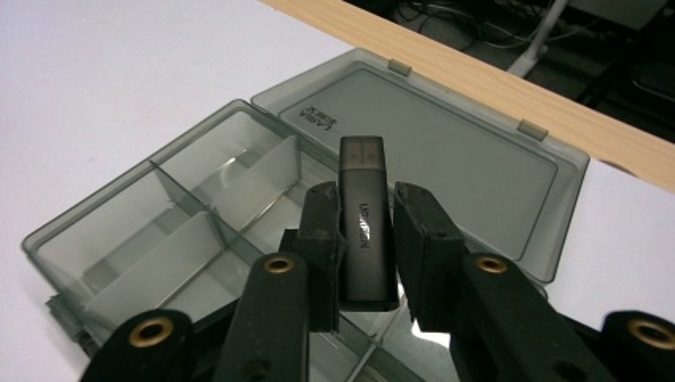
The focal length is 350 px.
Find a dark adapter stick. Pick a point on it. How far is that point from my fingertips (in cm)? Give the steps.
Where the fingertips would meet: at (364, 210), depth ≈ 11.2 cm
Dark adapter stick: at (368, 284), depth ≈ 8.4 cm
Forward = object depth - fingertip depth = 8.4 - 11.2 = -2.8 cm
Right of the fingertips ≈ -0.1 cm
Down from the fingertips ≈ 1.6 cm
Straight-line distance = √(forward² + right² + down²) = √((-2.8)² + (-0.1)² + 1.6²) = 3.2 cm
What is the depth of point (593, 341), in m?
0.061
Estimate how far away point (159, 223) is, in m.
0.203
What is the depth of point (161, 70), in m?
0.290
